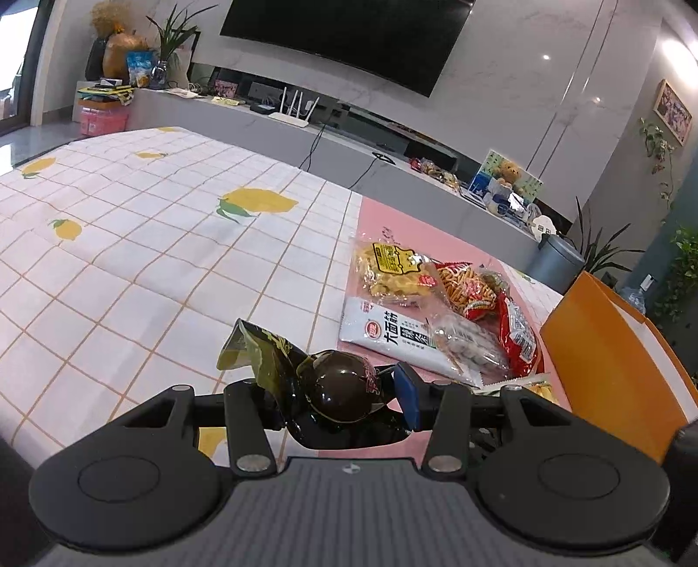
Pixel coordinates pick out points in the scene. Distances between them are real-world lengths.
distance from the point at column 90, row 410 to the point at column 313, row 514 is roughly 17.4 cm
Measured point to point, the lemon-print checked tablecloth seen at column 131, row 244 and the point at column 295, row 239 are 18.7 cm apart.
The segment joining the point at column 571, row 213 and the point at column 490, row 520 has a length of 228.1 cm.
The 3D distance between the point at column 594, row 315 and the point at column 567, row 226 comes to 189.7 cm.
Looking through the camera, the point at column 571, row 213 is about 173.6 cm away.
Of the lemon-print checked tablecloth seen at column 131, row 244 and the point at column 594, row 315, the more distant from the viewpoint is the point at column 594, row 315.
